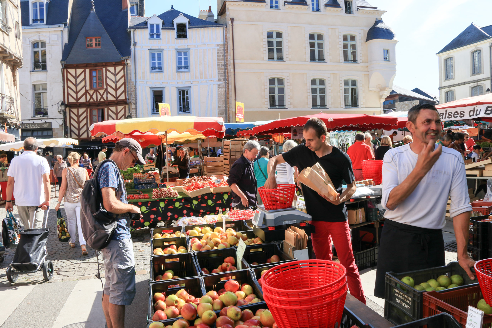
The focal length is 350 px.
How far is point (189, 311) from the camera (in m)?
2.195
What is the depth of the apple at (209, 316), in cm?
213.9
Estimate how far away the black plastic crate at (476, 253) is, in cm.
345.9
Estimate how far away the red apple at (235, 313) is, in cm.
213.5
